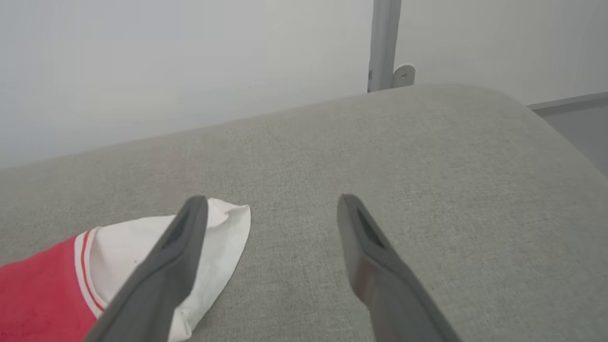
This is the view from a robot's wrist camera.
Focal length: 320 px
### Depth reading at point <362, 162>? I need it in mm. Leave out the unit.
322

### Depth reading at point <59, 49>? I need it in mm. Leave out the unit.
402

### Depth reading at point <69, 288>? I need it in mm. Leave out the unit.
203

### Depth reading at point <30, 150>? I need it in mm. Leave out the unit.
506

### Depth reading at point <305, 212>? I need it in mm. Leave out the unit.
280

### Depth reading at point <378, 29>? I need it in mm. Leave out the unit.
544

